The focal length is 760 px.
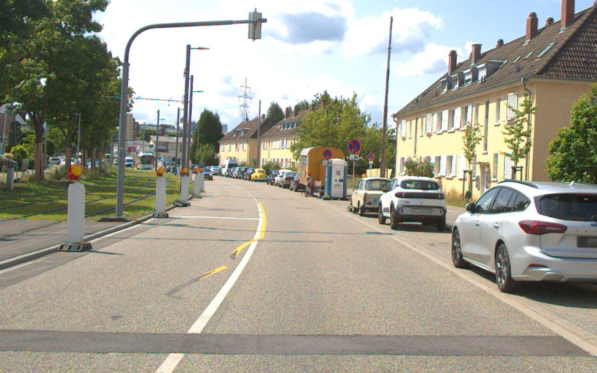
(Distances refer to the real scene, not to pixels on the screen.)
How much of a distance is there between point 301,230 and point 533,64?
23.2 m

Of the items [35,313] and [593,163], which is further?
[593,163]

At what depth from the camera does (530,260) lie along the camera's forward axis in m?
9.50

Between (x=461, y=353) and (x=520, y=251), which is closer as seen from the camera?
(x=461, y=353)

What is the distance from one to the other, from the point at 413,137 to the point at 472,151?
19.5 metres

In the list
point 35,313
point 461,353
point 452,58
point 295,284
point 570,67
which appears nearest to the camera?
point 461,353

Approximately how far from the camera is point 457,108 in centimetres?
4835

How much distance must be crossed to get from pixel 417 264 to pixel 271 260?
101 inches

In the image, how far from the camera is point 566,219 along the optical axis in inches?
372

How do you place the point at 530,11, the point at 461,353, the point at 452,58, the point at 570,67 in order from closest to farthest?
the point at 461,353 < the point at 570,67 < the point at 530,11 < the point at 452,58

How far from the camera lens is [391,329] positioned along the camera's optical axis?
25.2ft

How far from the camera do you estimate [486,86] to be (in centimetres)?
4208

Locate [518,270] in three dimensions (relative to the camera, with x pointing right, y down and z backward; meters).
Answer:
(2.88, 1.04, -9.92)

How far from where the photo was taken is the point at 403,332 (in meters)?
7.56

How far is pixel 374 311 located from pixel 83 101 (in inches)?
2244

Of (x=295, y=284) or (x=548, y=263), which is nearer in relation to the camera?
(x=548, y=263)

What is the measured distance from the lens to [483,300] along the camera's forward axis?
947cm

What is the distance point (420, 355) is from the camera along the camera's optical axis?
256 inches

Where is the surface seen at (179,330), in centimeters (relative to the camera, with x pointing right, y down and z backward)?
(-116, 134, -755)

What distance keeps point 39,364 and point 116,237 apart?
11223 millimetres

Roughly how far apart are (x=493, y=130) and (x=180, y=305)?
1400 inches

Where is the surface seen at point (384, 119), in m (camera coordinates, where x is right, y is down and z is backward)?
(5.39, -4.06, -47.91)

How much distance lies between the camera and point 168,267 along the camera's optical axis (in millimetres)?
12232
